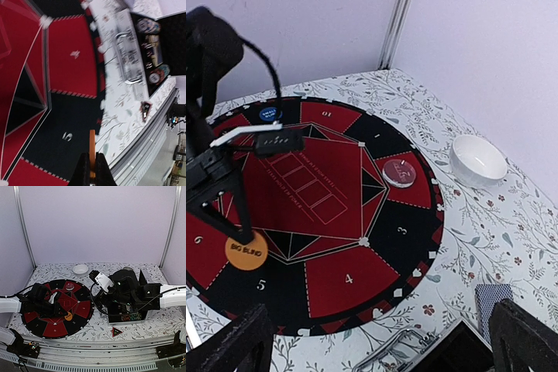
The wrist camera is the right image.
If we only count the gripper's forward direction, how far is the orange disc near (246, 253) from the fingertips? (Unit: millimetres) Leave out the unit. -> 136
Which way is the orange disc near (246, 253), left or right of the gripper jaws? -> left
